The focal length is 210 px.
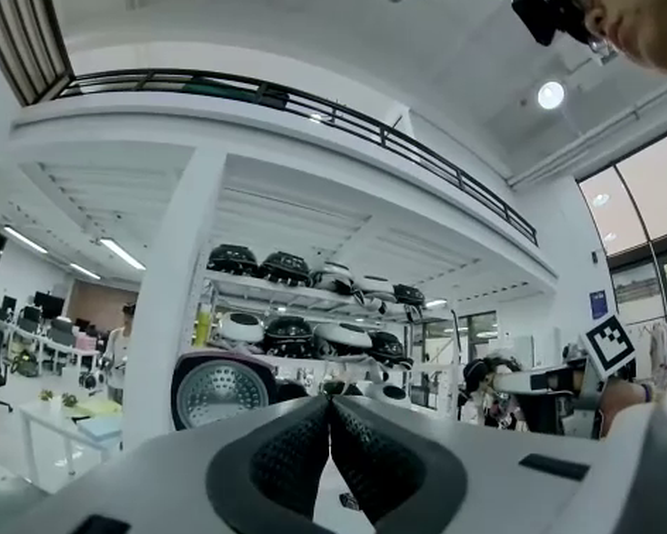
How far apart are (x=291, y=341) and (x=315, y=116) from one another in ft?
7.332

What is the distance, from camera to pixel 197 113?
3.981 feet

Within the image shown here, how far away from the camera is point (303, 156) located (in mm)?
1470

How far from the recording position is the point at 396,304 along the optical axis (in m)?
1.504

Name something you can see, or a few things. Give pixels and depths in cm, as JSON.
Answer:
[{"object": "lid", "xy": [221, 394], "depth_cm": 44.2}]

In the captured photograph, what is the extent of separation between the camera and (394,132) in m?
2.402

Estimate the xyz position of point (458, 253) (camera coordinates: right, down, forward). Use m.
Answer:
(1.799, -0.225, 2.873)

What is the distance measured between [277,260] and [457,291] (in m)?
4.438

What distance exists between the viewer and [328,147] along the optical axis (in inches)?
61.16

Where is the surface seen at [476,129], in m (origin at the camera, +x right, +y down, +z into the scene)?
(2.801, -2.780, 3.490)

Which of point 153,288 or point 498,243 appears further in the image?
point 498,243

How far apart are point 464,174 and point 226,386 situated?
3.591 m

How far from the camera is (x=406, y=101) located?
9.807ft

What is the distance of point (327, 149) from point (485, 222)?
190.4cm

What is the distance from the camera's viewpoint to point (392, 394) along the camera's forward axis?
138.7 centimetres

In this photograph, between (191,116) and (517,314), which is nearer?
(191,116)

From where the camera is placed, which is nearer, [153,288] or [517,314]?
[153,288]

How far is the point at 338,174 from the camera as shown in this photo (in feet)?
5.062
